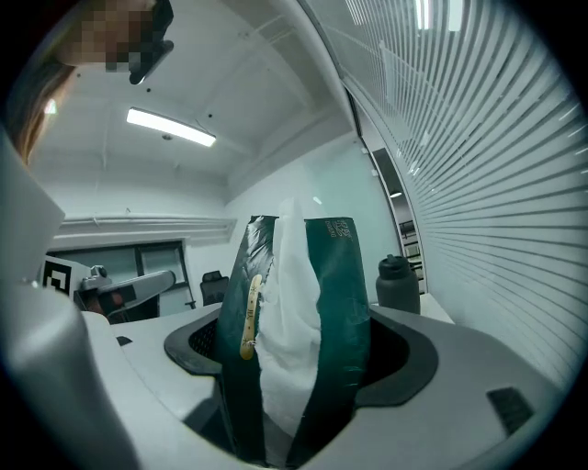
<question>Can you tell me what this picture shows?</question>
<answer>A wide-angle view of a bright white room shows a dark green pack with white tissue sticking out between dark gripper jaws, with a dark bottle, an office chair and a ribbed translucent panel around it.</answer>
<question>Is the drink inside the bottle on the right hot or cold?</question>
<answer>Can't tell from the photo</answer>
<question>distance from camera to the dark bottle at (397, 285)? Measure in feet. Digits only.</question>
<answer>1.1</answer>
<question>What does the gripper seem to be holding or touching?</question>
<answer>A green tissue pack</answer>
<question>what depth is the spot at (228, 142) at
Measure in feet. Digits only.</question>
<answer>7.2</answer>
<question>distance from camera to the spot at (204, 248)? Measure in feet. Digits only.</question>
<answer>9.1</answer>
